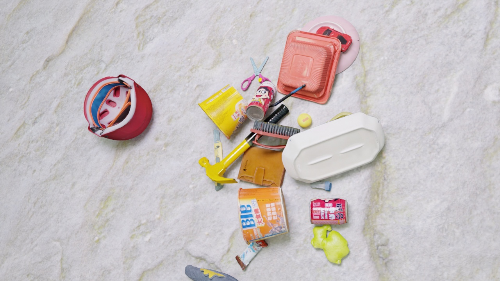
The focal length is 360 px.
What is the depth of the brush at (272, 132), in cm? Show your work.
Edges: (254, 123), (299, 132)
True span parallel to the image plane: about 12.8 cm
Apparent span = sqrt((299 - 254)^2 + (132 - 123)^2) = 46 px
Depth = focal length * true span / apparent span = 360 * 12.8 / 46 = 100.2 cm
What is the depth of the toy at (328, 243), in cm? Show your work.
Edges: (314, 227), (345, 256)
True span parallel to the image plane: about 11.0 cm
Apparent span = sqrt((345 - 314)^2 + (256 - 227)^2) = 42 px
Depth = focal length * true span / apparent span = 360 * 11.0 / 42 = 94.3 cm
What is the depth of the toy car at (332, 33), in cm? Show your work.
Edges: (320, 27), (348, 48)
True span parallel to the image plane: about 9.7 cm
Apparent span = sqrt((348 - 320)^2 + (48 - 27)^2) = 35 px
Depth = focal length * true span / apparent span = 360 * 9.7 / 35 = 99.8 cm
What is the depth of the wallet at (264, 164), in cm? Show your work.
Edges: (241, 163), (285, 171)
True span parallel to the image plane: about 12.8 cm
Apparent span = sqrt((285 - 241)^2 + (171 - 163)^2) = 45 px
Depth = focal length * true span / apparent span = 360 * 12.8 / 45 = 102.4 cm
